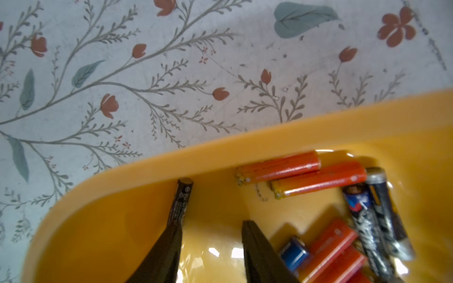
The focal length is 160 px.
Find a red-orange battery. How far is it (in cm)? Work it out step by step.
Position in the image: (346, 173)
Edges: (273, 191), (365, 169)
Apparent span = sqrt((365 - 273)^2 + (191 - 169)^2) = 95 px
Actual span ≈ 4.7 cm
Distance = focal length * actual span / apparent span = 160 * 4.7 / 95 = 7.9 cm
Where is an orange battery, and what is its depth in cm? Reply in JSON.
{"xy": [338, 236], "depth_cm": 8.0}
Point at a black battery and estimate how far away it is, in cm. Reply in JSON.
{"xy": [356, 193], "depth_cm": 7.9}
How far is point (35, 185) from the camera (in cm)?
13.1
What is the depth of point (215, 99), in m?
0.10
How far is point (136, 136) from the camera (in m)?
0.11
